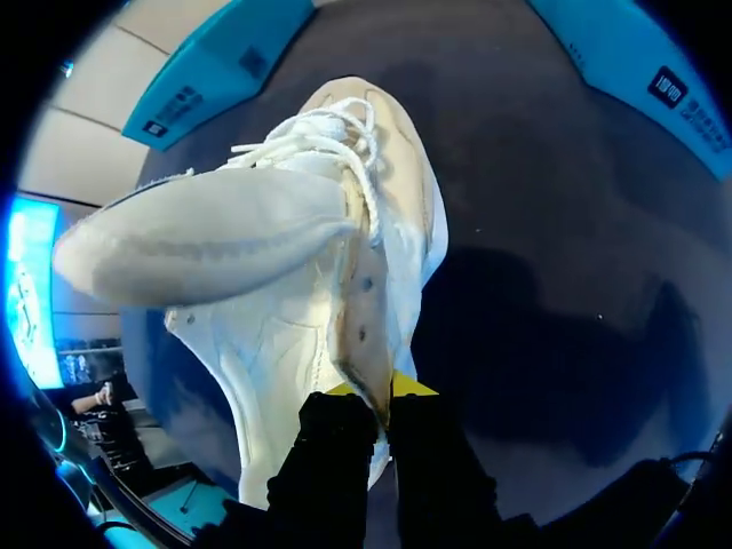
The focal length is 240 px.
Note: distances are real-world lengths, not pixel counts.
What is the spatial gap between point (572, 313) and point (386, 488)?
215 millimetres

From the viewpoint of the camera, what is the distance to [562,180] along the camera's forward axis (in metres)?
0.135

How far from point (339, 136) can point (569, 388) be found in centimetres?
21.8

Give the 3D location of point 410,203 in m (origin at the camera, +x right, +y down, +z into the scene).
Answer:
(0.013, -0.036, 0.107)

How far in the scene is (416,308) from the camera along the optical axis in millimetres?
109

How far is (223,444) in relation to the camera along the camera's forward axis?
0.219m

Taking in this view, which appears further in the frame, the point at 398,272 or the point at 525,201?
the point at 525,201

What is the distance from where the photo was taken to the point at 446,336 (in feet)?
0.512

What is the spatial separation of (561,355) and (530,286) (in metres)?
0.057

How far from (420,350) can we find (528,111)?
0.724 feet

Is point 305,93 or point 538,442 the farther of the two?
point 305,93

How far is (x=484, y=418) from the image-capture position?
0.144 metres

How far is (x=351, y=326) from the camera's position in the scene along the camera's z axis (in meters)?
0.082

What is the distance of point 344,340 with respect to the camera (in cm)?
8.1

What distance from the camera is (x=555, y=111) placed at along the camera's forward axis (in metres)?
0.133

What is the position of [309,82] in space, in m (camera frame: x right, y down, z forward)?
(-0.085, -0.232, 0.201)

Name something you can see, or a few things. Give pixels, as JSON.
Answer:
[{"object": "white shoe", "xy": [299, 263]}]

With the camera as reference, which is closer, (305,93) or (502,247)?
(502,247)
